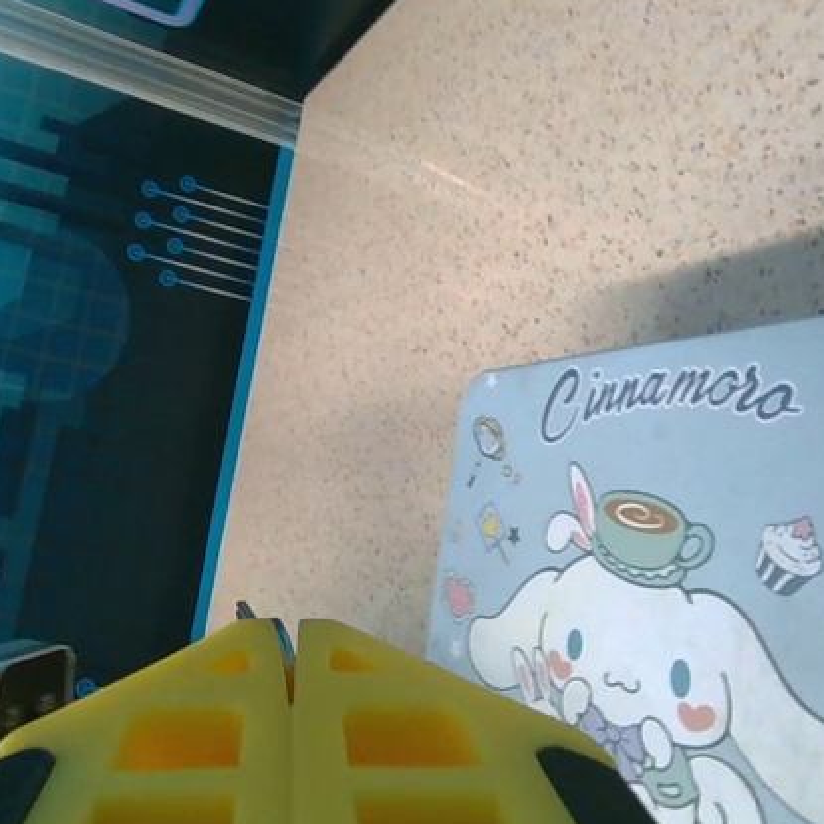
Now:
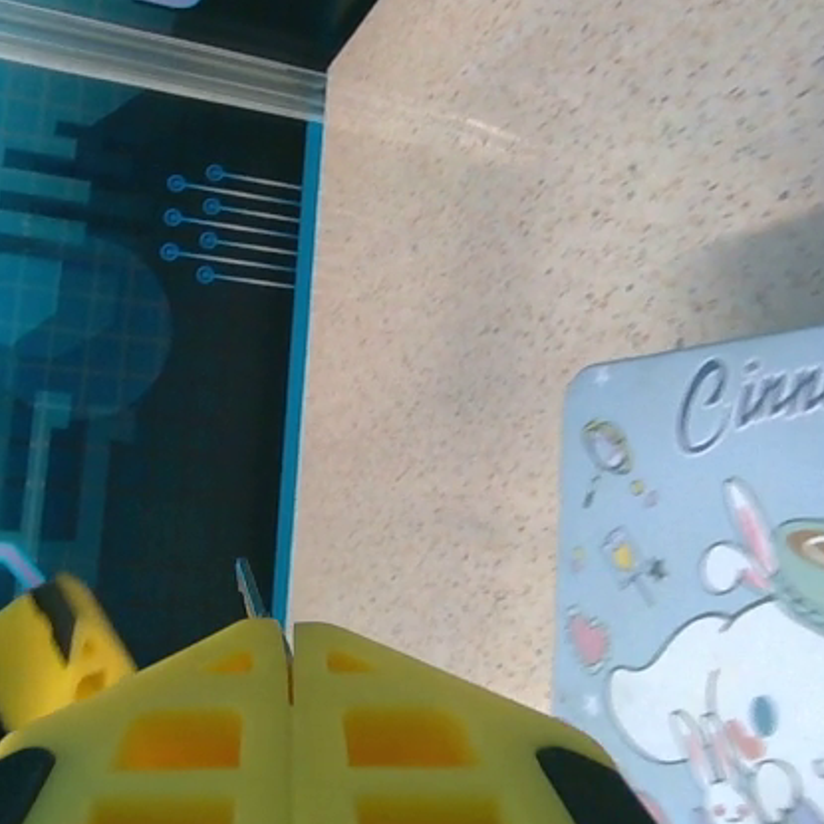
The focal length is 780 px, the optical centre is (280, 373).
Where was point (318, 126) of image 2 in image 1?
[289, 151]
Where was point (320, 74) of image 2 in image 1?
[296, 104]
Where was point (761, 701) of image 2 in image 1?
[574, 634]
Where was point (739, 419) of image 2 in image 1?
[584, 416]
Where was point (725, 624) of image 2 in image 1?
[557, 575]
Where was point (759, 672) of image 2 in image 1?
[577, 610]
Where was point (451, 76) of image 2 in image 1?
[412, 121]
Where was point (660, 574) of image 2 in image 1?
[515, 539]
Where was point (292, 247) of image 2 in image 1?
[253, 261]
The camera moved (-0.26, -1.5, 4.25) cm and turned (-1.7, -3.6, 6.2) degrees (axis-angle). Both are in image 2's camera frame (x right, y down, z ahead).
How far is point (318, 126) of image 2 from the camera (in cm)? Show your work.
In image 1: (289, 151)
Lens distortion: small
Without the rotation = (289, 151) rotated by (1.7, 3.6, -6.2) degrees = (313, 123)
Disparity in x = 313 - 318 = -5 px, too small to triangulate
Estimated depth ~ 83.8 cm
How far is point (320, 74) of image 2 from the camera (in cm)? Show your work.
In image 1: (296, 104)
Lens distortion: small
Without the rotation = (296, 104) rotated by (1.7, 3.6, -6.2) degrees = (315, 74)
Disparity in x = 315 - 320 = -5 px, too small to triangulate
Estimated depth ~ 82.5 cm
